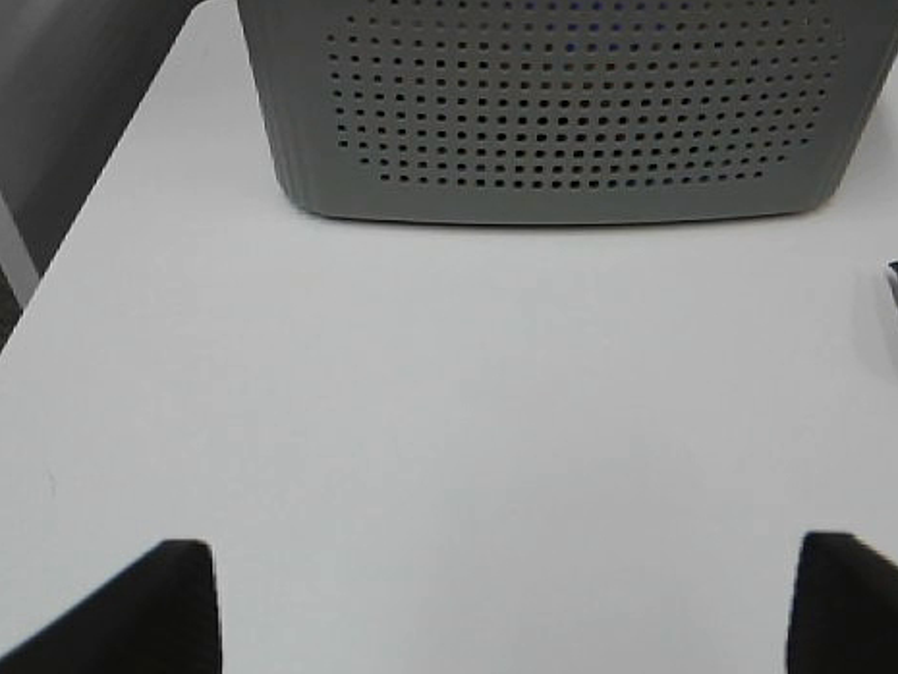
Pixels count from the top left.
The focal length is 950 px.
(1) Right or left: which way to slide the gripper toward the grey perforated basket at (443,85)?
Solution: left
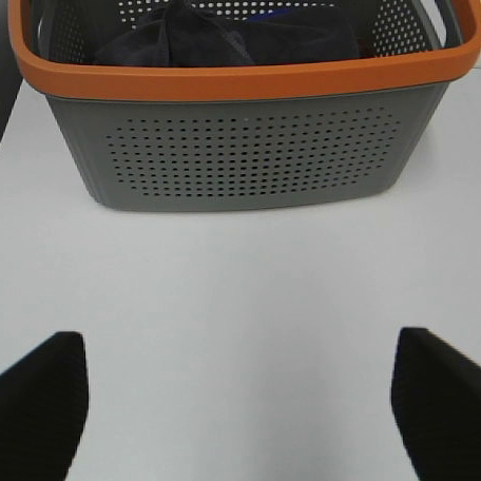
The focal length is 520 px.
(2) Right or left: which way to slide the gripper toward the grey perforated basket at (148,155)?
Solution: left
